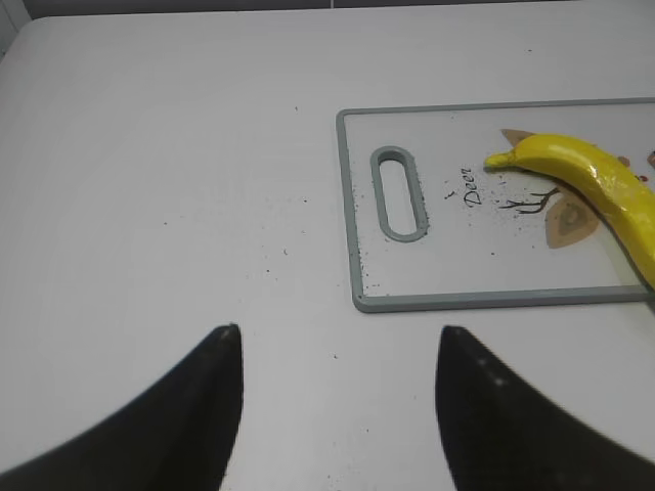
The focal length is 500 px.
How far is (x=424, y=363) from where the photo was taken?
0.35 meters

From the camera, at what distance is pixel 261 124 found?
1.647 feet

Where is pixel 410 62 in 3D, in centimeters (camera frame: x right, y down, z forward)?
(9.0, -18.7, 56.4)

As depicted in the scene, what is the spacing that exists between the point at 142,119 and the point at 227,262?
0.20 meters

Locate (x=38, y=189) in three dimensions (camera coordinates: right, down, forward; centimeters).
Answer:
(-25.9, -3.6, 44.8)

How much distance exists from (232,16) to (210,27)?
3.4 cm

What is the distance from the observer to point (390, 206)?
0.43 m

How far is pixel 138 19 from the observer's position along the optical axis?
617 mm

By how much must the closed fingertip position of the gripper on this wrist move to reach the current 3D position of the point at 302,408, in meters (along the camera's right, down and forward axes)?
(-0.021, 0.085, 0.211)

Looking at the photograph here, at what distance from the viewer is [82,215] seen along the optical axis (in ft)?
1.41

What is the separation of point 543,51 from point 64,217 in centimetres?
52.6

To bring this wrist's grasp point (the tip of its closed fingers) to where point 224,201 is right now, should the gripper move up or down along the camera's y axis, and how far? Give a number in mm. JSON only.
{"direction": "up", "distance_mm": 58}

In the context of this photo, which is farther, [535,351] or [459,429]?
[535,351]

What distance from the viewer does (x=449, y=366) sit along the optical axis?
0.11 meters

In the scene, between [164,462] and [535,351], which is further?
[535,351]

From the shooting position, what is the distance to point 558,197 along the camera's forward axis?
0.43 m

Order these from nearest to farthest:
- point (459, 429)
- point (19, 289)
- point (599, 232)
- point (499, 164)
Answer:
point (459, 429)
point (19, 289)
point (599, 232)
point (499, 164)

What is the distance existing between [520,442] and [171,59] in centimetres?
58.0

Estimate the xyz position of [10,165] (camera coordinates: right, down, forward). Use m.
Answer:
(-0.295, -0.060, 0.467)

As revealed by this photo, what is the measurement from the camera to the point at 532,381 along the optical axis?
343 mm

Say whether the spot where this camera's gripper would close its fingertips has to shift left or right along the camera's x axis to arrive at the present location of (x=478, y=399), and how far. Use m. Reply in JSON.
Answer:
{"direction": "right", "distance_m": 0.025}

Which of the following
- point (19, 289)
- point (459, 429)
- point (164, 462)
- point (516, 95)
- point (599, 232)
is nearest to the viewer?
point (164, 462)

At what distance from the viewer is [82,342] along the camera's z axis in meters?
0.36

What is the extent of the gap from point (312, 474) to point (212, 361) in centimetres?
24.4

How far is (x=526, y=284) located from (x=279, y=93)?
312 mm

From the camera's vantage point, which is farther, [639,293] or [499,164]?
[499,164]

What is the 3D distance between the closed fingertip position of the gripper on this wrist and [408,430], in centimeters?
22.9
